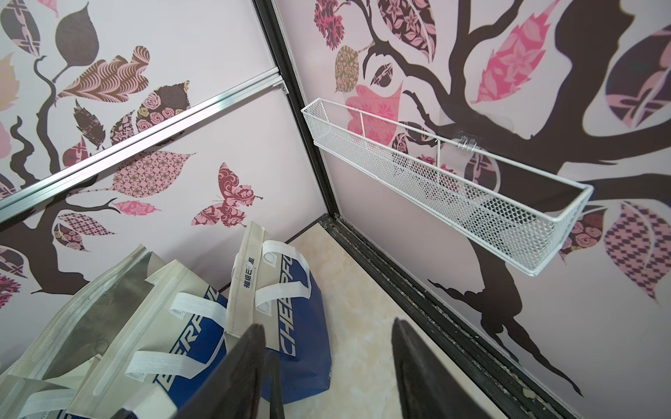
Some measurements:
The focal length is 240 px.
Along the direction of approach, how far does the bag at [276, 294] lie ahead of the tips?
0.212 meters.

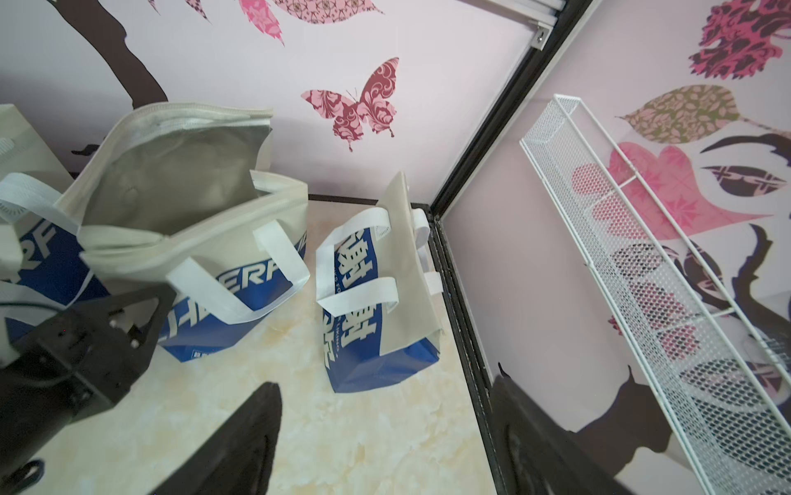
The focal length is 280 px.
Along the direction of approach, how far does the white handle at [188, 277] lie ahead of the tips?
0.159 meters.

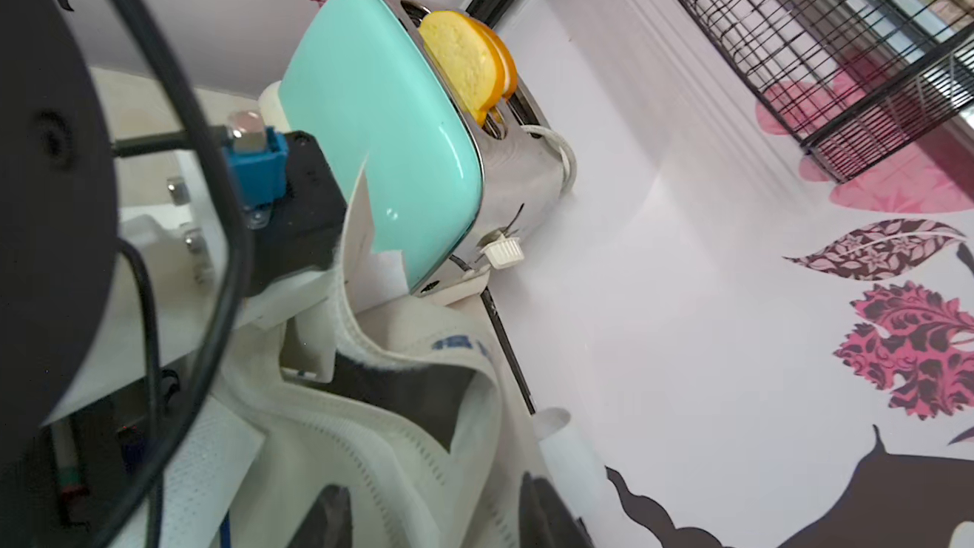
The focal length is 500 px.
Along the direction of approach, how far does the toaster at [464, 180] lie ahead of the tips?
0.291 meters.

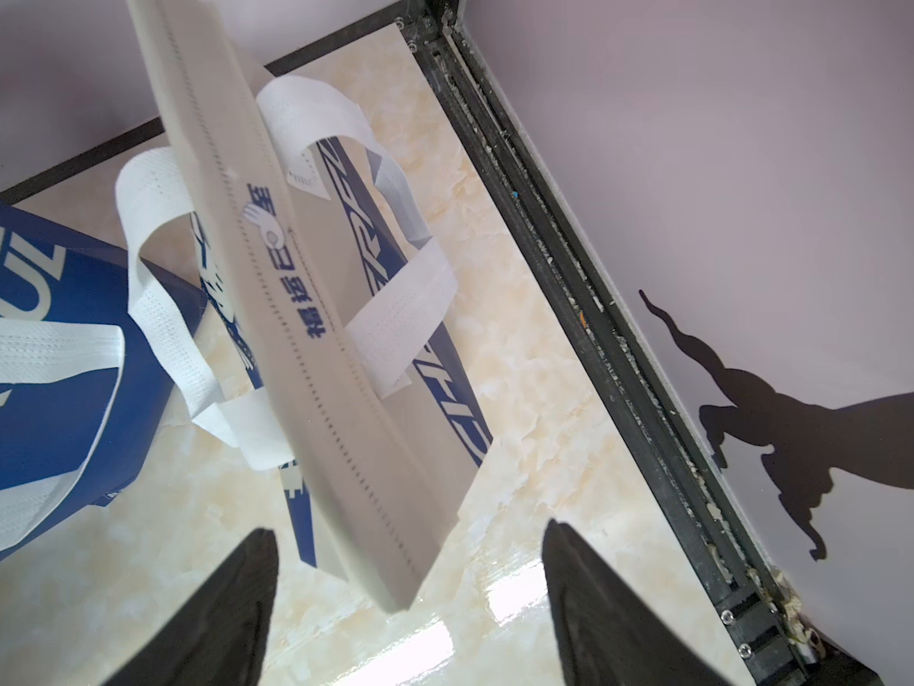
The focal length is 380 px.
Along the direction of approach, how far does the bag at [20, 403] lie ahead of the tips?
0.100 meters.

